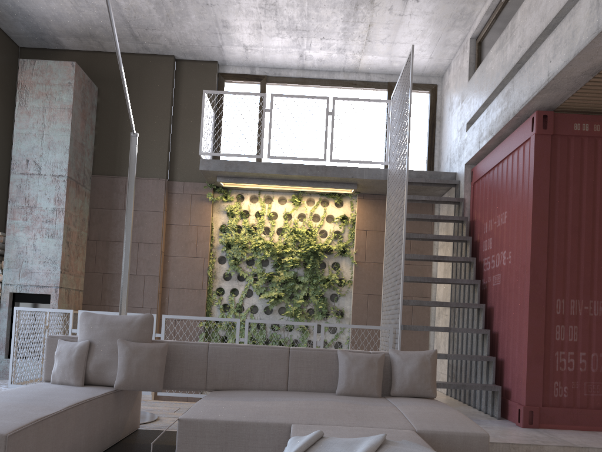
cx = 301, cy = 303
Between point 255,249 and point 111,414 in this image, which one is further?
point 255,249

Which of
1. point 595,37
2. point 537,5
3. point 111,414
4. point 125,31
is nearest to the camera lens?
point 111,414

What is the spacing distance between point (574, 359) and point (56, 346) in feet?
15.3

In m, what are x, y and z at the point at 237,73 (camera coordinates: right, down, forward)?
(-1.04, -3.75, 8.39)

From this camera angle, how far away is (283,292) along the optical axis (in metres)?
8.19

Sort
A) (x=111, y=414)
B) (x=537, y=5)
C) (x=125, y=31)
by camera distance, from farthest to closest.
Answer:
(x=125, y=31), (x=537, y=5), (x=111, y=414)

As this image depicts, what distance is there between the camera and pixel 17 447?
2377 mm

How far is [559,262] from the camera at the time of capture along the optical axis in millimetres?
5043

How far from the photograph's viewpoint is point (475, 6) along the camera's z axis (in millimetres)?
6560

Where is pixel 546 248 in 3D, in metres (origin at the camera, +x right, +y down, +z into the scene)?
(2.39, -0.54, 5.03)

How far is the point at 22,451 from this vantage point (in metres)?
2.42

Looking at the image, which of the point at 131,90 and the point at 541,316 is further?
the point at 131,90

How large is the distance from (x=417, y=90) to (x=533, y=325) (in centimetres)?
503

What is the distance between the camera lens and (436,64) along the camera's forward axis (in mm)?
8018

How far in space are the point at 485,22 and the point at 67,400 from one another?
6.70 m

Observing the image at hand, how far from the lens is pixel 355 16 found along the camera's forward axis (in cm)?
689

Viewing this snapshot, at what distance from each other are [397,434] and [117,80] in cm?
772

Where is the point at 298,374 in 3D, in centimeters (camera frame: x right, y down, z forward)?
(-2, 54, 392)

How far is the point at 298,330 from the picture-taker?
821 centimetres

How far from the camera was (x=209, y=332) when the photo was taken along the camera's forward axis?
324 inches

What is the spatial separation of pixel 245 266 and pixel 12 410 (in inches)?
225

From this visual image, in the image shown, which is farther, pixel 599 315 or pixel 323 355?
pixel 599 315

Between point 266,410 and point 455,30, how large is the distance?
252 inches
